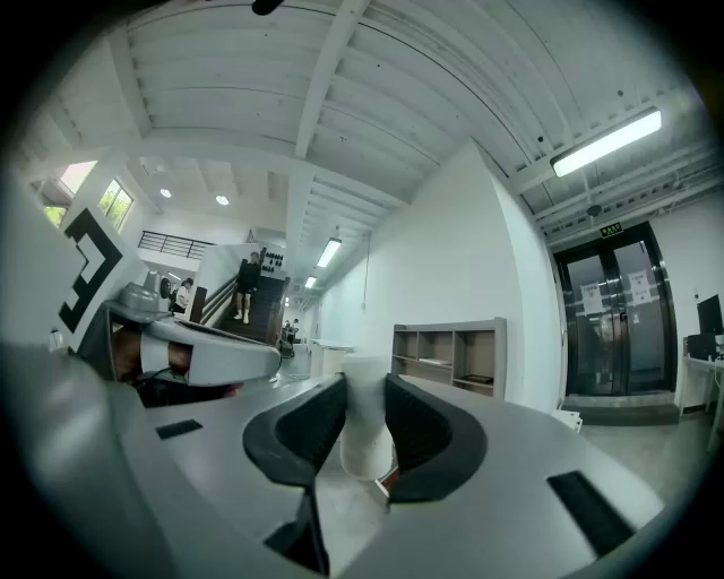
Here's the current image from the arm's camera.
How far from the camera would you say pixel (496, 265) is? [m] Format: JSON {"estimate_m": 0.870}
In the actual world, pixel (389, 291) is how far from pixel (342, 380)? [m] Format: JSON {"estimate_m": 1.836}
what is distance between pixel (439, 216) and pixel (329, 325)
[m] Format: JSON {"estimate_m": 3.241}
